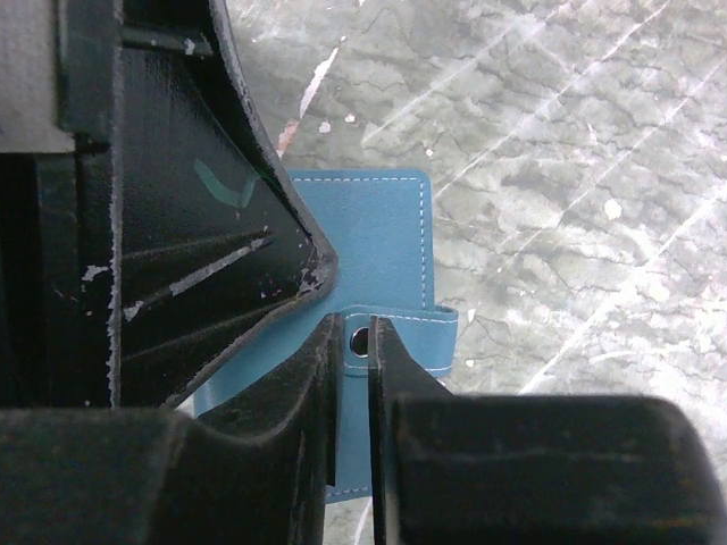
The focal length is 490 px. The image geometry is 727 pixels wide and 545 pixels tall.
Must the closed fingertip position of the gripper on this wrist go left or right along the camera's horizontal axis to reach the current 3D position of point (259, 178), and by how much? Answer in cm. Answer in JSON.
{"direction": "left", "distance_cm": 2.1}

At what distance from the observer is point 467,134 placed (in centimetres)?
16.9

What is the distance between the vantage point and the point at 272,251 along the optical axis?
0.386 ft

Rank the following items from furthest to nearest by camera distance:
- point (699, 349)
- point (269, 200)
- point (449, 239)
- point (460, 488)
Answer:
1. point (699, 349)
2. point (449, 239)
3. point (269, 200)
4. point (460, 488)

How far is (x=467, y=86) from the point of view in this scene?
167 mm

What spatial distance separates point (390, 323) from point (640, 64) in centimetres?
14.0

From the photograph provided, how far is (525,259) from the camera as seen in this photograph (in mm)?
178

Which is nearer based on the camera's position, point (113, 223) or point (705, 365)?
point (113, 223)

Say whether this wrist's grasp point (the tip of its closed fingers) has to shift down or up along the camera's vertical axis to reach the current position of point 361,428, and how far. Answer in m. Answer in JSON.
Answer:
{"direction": "down", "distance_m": 0.030}

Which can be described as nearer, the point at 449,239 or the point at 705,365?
the point at 449,239

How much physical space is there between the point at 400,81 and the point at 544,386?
0.403 ft

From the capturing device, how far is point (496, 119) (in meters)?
0.171

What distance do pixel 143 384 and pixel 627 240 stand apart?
0.571ft

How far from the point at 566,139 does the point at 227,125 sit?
13.3 cm

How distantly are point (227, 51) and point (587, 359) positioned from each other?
0.557ft

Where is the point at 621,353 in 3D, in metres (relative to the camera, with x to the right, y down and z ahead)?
(0.102, 0.032, 0.191)

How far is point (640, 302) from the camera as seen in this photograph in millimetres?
190

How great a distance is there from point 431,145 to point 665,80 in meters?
0.099

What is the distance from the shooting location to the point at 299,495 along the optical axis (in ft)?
0.240

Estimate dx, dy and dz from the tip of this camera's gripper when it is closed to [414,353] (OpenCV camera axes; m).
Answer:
(0.017, 0.008, 0.007)

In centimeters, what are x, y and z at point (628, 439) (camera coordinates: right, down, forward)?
(1.7, 1.1, 3.2)

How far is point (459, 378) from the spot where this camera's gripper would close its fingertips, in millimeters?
50

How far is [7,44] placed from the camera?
4.4cm

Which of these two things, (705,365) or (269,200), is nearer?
(269,200)

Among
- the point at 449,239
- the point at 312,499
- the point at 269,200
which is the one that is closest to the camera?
the point at 312,499

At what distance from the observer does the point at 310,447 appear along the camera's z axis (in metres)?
0.084

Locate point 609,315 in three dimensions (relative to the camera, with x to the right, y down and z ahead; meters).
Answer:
(0.095, 0.017, 0.188)
